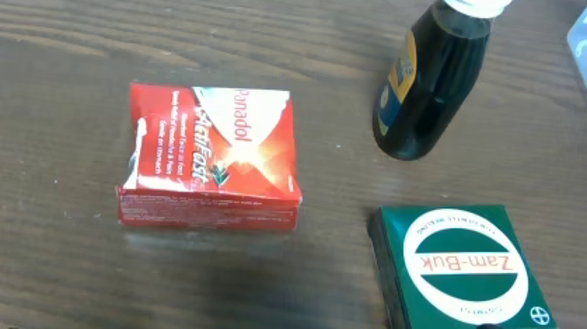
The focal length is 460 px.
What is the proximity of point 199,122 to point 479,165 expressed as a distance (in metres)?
0.17

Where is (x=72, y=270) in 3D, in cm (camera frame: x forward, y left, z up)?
(19.9, 10.3, -4.9)

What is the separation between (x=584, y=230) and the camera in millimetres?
268

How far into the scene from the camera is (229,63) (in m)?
0.30

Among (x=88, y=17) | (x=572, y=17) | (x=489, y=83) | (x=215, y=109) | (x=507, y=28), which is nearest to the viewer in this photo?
(x=215, y=109)

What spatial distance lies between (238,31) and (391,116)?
13.2 cm

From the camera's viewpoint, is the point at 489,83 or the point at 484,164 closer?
the point at 484,164

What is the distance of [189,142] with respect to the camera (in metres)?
0.21

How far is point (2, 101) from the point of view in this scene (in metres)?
0.25

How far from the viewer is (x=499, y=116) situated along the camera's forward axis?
12.39 inches

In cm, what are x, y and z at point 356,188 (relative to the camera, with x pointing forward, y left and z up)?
(25.8, -3.4, -1.3)

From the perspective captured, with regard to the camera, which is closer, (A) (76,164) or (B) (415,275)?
(B) (415,275)

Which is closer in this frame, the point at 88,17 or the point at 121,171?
the point at 121,171

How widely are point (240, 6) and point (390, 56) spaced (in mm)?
116

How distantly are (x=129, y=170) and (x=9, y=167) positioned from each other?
8.1 centimetres

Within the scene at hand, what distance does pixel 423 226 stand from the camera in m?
0.22

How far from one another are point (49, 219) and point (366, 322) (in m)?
0.16

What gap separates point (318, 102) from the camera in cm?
29.4

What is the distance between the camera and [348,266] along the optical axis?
227mm

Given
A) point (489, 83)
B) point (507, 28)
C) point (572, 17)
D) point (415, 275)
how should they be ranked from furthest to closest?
point (572, 17), point (507, 28), point (489, 83), point (415, 275)

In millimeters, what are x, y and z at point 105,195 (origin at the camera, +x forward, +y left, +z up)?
(226, 97, -16)

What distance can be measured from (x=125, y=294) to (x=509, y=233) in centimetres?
18.2

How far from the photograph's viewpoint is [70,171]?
231 mm
